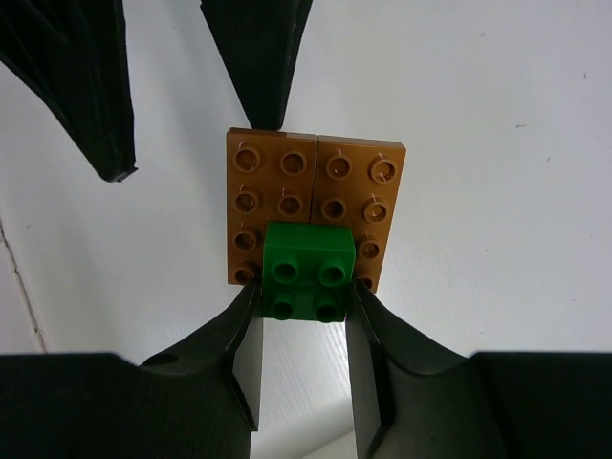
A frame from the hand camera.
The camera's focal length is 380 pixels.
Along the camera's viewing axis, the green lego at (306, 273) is 5.1 inches out.
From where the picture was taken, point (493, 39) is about 15.7 inches away.
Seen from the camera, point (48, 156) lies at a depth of 15.0 inches.
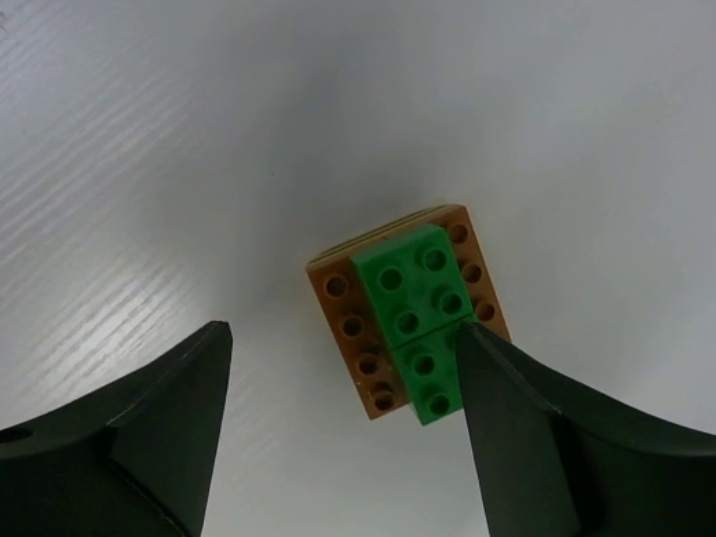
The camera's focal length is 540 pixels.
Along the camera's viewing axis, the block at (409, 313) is 6.9 inches out.
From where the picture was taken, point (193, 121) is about 7.9 inches away.
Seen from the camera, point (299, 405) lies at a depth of 8.9 inches.
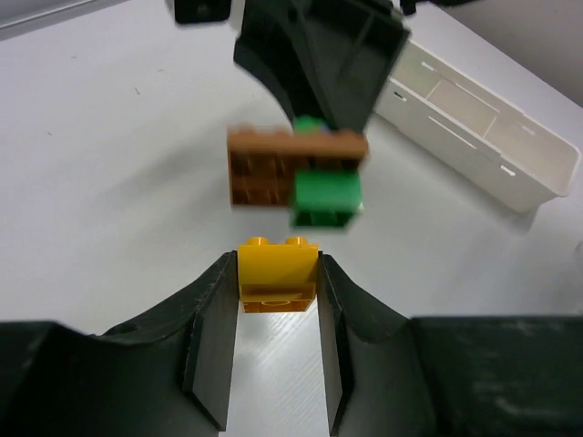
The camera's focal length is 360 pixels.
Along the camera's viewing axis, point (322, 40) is 7.6 inches out.
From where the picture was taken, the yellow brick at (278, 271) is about 5.4 inches away.
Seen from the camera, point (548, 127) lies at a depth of 21.6 inches.
